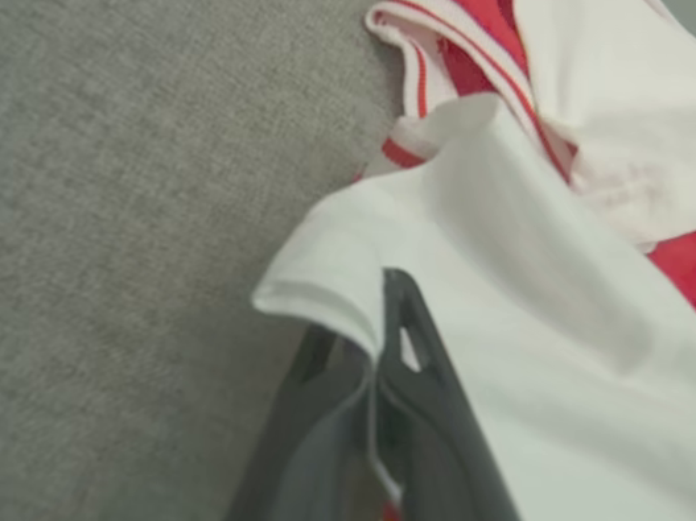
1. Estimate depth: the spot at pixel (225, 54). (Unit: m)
About 0.136 meters
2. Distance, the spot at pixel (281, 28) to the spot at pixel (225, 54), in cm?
About 1.9 centimeters
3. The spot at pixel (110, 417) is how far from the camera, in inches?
About 4.0 inches
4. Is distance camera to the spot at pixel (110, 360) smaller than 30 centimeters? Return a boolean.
True
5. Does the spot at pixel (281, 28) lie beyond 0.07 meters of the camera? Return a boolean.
True
